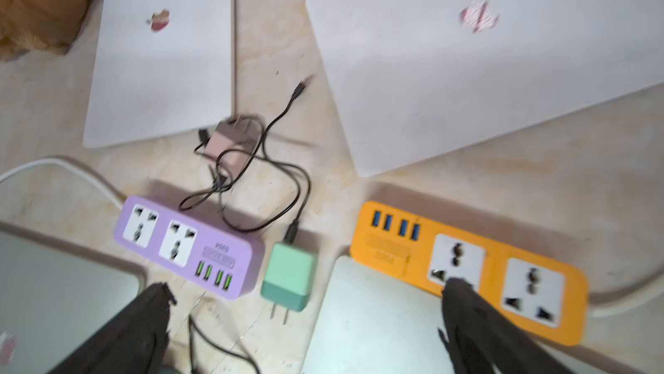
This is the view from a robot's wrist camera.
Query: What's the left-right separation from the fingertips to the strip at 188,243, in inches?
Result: 4.4 inches left
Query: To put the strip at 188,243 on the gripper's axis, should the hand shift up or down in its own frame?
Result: down
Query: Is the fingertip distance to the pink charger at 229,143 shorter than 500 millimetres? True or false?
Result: true
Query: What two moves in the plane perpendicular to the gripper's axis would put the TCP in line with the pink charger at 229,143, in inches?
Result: 3.0 inches left, 1.5 inches down
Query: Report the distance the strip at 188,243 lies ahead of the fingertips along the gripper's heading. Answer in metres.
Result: 0.140 metres
